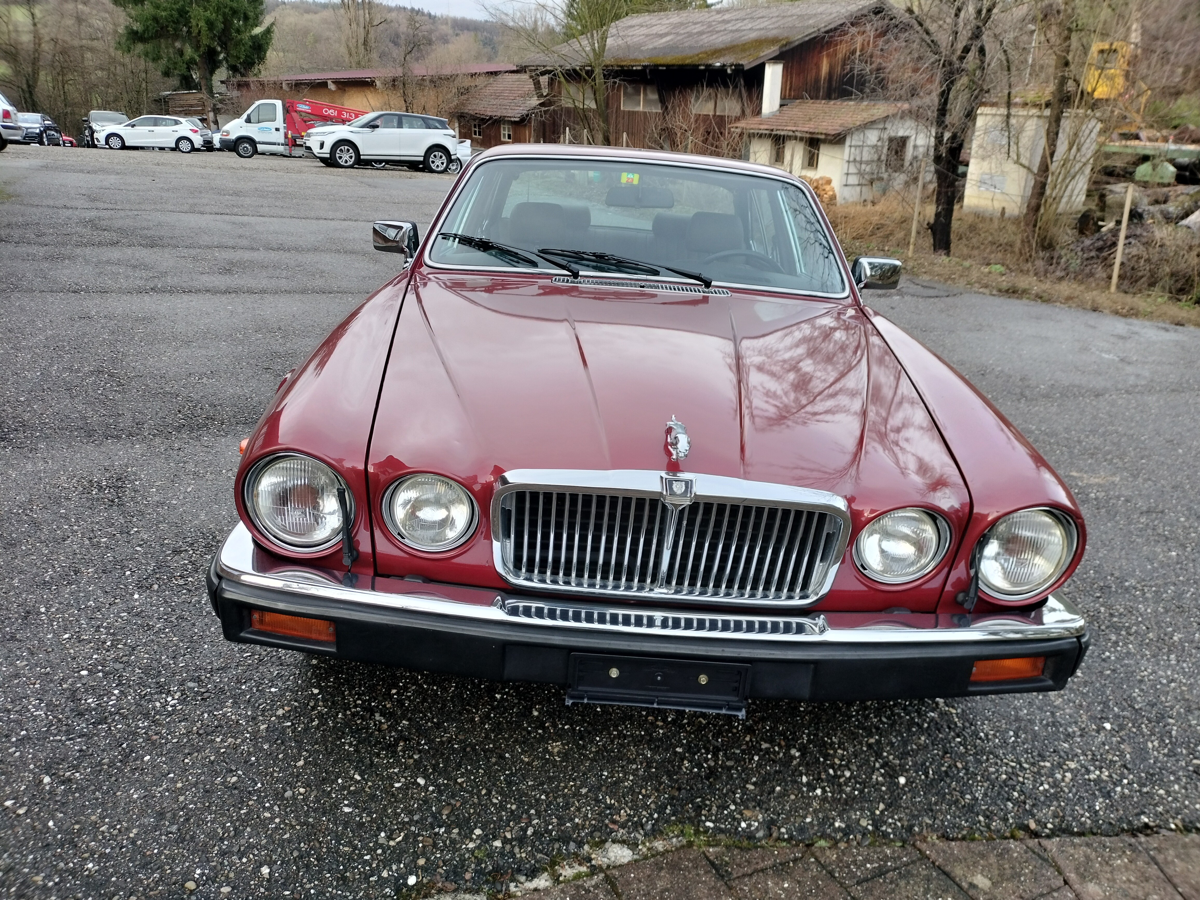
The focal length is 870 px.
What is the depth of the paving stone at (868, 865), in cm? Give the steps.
Edge pixels: (817, 859), (921, 855)
True size: about 26.5 cm
Size in the image = sqrt((921 - 817)^2 + (859 - 855)^2) = 104 px
Depth = focal length * true size / size in the image = 870 * 26.5 / 104 = 221.7 cm
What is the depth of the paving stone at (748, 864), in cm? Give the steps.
Edge pixels: (704, 853), (802, 854)
True size: about 25.1 cm
Size in the image = sqrt((802 - 704)^2 + (854 - 853)^2) = 98 px
Depth = focal length * true size / size in the image = 870 * 25.1 / 98 = 222.8 cm
